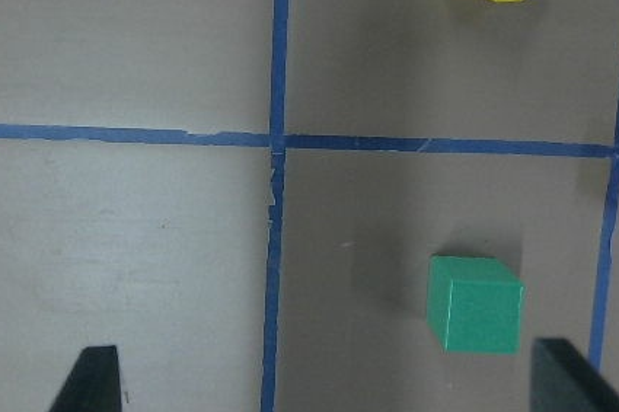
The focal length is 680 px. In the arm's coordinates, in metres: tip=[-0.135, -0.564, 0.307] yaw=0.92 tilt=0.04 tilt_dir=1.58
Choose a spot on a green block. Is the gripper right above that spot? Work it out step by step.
Green block: pixel (475, 294)
Spot straight below the gripper: (273, 157)
Error right in the image ≈ 0.128 m
Error up in the image ≈ -0.085 m
Image right, in the arm's axes = (cos(yaw), sin(yaw)) = (cos(0.92), sin(0.92)) = (0.606, 0.796)
Image up, in the arm's axes = (-sin(yaw), cos(yaw)) = (-0.796, 0.606)
Move = error right * image right + error up * image up = 0.128 * (0.606, 0.796) + (-0.085) * (-0.796, 0.606) = (0.145, 0.050) m
New position = tip + move = (-0.135, -0.564) + (0.145, 0.050) = (0.010, -0.514) m
Length of the move = sqrt(0.145^2 + 0.050^2) = 0.153 m
Lined up (within 0.02 m)? 0.153 >= 0.02, so no
